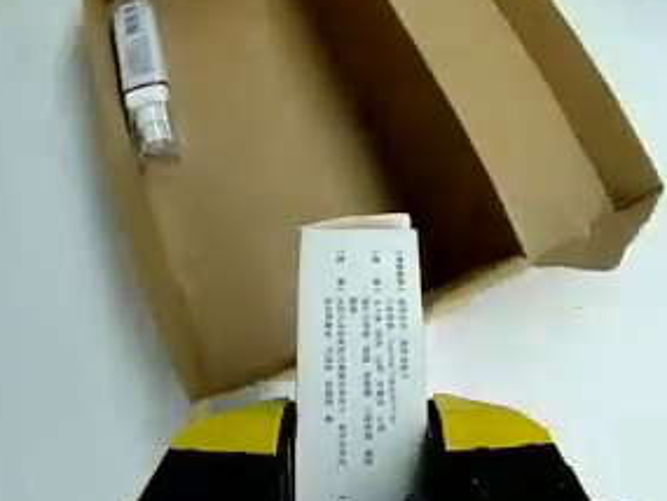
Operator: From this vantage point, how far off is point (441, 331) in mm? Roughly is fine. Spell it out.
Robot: two hundred eighty-three millimetres
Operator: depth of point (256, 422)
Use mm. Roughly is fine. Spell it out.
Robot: ninety-seven millimetres
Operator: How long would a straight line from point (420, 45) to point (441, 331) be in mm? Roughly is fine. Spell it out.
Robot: one hundred sixty-one millimetres
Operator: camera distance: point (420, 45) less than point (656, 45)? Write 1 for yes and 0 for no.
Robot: 1
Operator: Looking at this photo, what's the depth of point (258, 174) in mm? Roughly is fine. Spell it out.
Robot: two hundred eighty-seven millimetres
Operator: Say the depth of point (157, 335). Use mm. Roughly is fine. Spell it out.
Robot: two hundred sixty millimetres
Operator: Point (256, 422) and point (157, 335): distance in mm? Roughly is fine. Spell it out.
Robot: one hundred eighty-three millimetres
